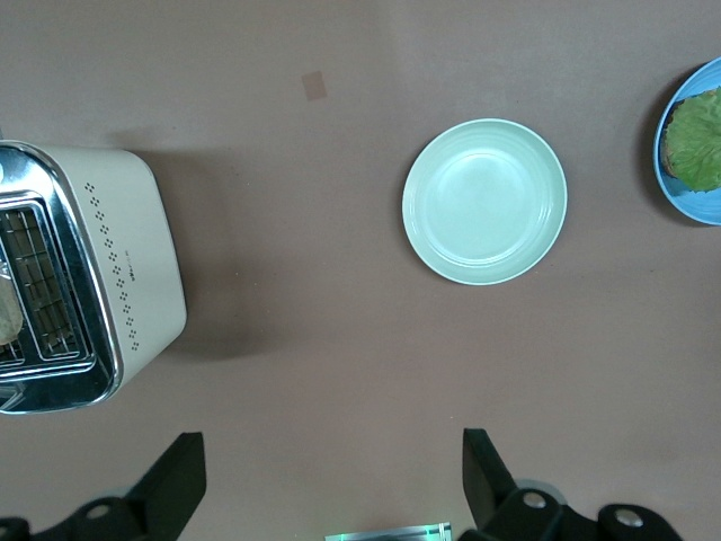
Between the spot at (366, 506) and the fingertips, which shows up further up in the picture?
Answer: In the picture, the fingertips appear further up.
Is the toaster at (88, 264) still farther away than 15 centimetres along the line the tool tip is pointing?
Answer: yep
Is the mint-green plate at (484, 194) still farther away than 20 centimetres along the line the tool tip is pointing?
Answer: yep
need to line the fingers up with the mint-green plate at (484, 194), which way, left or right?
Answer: The side of the gripper that the mint-green plate at (484, 194) is on is the right.
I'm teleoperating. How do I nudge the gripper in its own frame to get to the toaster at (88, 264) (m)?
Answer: The fingertips will meet the toaster at (88, 264) after a gripper-frame move of 0.234 metres left, 0.052 metres up and 0.224 metres forward.
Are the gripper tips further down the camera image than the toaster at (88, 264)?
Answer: Yep.
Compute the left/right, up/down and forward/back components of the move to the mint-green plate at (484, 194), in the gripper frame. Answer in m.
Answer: In the end effector's own frame, reaching the mint-green plate at (484, 194) takes a move of 0.159 metres right, 0.129 metres up and 0.388 metres forward.
